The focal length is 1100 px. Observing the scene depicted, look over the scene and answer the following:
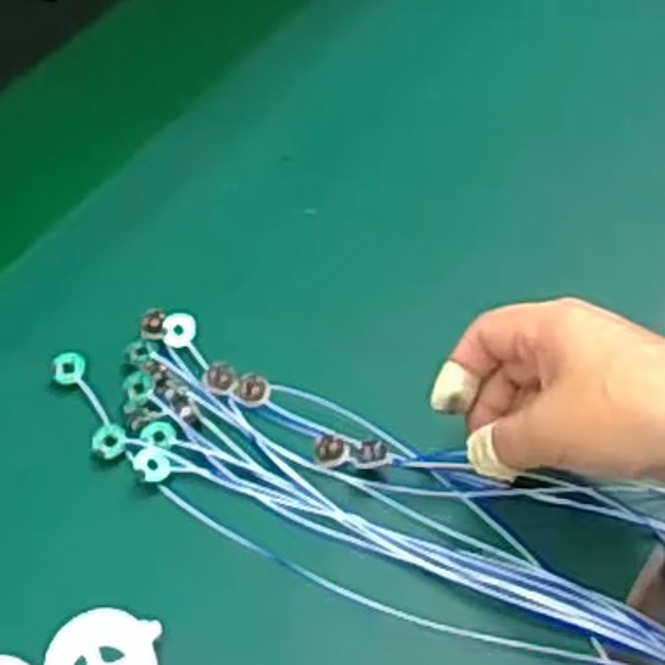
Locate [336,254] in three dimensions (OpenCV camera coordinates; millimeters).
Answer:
(3, -47, 656)

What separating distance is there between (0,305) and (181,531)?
0.588ft

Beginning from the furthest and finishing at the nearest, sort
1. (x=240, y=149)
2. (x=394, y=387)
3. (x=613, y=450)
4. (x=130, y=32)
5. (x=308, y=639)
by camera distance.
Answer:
(x=130, y=32), (x=240, y=149), (x=394, y=387), (x=308, y=639), (x=613, y=450)

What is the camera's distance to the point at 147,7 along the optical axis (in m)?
0.806

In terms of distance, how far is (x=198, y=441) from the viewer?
54.8cm

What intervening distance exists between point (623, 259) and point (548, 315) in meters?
0.207

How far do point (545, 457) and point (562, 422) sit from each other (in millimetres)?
23

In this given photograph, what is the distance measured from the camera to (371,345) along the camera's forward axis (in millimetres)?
624

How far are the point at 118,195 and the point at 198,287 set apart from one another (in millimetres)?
85

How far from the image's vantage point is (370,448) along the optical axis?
0.530 meters

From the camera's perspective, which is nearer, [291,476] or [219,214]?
[291,476]

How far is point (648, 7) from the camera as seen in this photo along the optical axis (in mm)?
804

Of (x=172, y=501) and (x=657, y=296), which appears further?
(x=657, y=296)

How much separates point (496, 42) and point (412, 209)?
18.0 centimetres

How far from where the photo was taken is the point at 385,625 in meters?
0.490

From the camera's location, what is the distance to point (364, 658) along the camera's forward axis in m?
0.485

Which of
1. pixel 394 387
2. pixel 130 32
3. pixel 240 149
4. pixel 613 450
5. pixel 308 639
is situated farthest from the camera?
pixel 130 32

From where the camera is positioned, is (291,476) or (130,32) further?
(130,32)

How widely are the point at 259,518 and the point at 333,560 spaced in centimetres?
4.1

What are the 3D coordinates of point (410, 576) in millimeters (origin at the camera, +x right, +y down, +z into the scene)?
(35, 109, 500)

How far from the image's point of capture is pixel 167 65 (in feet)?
2.538

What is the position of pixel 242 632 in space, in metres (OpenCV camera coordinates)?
(-0.040, 0.133, 0.495)

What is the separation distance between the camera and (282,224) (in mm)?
659
